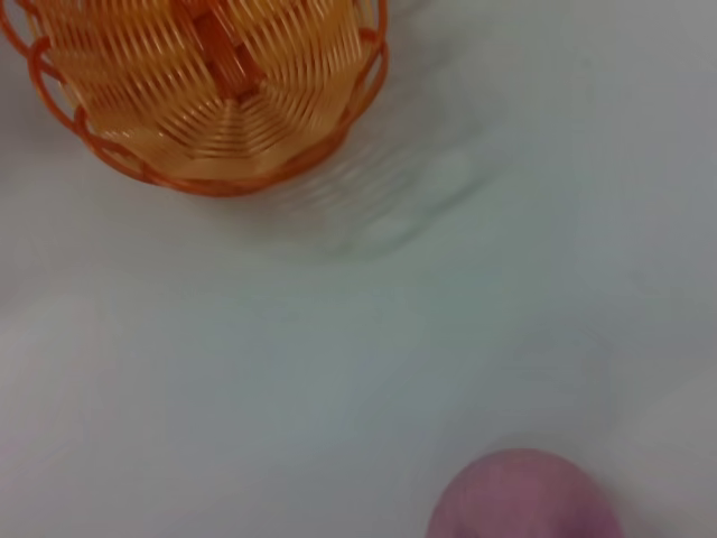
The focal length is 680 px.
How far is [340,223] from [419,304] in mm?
42

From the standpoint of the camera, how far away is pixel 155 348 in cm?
24.2

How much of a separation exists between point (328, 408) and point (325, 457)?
0.016 metres

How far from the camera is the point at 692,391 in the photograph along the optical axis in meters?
0.228

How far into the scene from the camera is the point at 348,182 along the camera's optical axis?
25.5 centimetres

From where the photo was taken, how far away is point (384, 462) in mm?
226

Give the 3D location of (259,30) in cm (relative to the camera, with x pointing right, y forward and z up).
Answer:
(-4.1, 26.4, 9.3)

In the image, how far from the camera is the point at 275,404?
234 millimetres

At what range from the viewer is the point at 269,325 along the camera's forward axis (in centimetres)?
24.1

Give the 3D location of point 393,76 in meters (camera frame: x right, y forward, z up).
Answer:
(0.011, 0.267, 0.076)

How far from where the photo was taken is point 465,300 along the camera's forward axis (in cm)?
24.0

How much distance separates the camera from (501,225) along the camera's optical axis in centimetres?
24.7

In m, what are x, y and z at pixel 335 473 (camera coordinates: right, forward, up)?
(-0.010, 0.226, -0.068)

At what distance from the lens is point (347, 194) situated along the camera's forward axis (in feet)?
0.833

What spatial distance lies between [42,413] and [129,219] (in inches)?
2.95

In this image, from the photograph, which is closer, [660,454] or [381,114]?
[660,454]

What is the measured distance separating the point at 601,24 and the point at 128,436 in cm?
23.3

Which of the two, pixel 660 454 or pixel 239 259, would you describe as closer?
pixel 660 454

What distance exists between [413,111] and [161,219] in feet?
0.341

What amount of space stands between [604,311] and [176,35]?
0.190m
